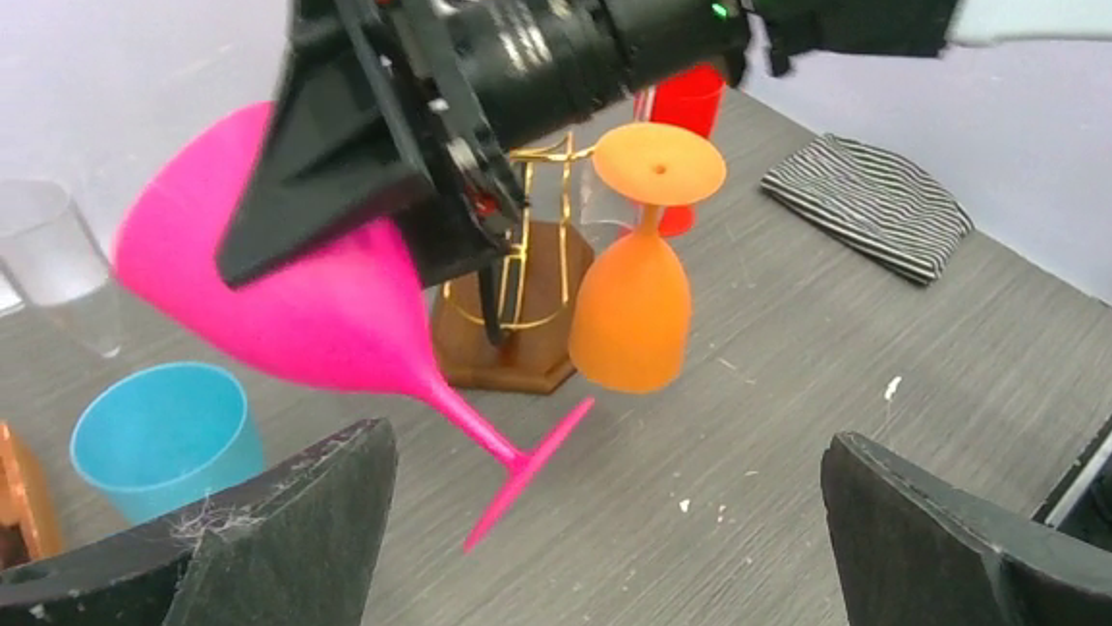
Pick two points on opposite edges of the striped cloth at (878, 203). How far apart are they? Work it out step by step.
Real span ~ 20.9 cm
Edge pixels: (798, 153), (953, 250)
Apparent span = sqrt((953 - 798)**2 + (250 - 153)**2) = 183 px
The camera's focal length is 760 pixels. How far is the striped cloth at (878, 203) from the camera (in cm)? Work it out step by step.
Depth = focal length * real span / apparent span = 760 * 20.9 / 183 = 86.8 cm
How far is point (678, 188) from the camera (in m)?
0.42
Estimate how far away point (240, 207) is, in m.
0.25
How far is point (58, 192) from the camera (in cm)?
45.0
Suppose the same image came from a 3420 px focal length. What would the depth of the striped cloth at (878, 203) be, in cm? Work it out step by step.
Depth = focal length * real span / apparent span = 3420 * 20.9 / 183 = 390.6 cm
